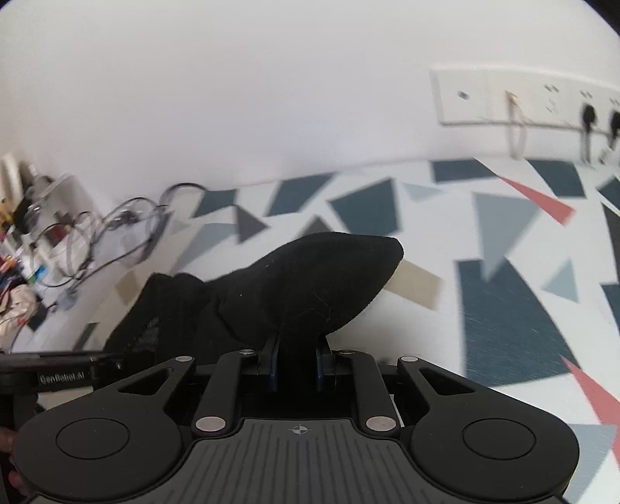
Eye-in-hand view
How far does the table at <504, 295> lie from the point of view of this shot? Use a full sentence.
The z-distance from the camera to the table at <504, 295> is 217 mm.
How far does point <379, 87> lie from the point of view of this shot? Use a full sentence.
The z-distance from the camera to point <379, 87> is 357 mm.
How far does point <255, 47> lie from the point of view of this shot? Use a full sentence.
The z-distance from the camera to point <255, 47> is 347 mm.
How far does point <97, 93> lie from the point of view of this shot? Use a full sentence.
The z-distance from the camera to point <97, 93> is 429 mm.
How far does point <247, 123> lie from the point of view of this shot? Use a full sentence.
The z-distance from the camera to point <247, 123> is 455 mm.
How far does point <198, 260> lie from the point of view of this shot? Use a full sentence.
The z-distance from the camera to point <198, 260> is 423 mm.
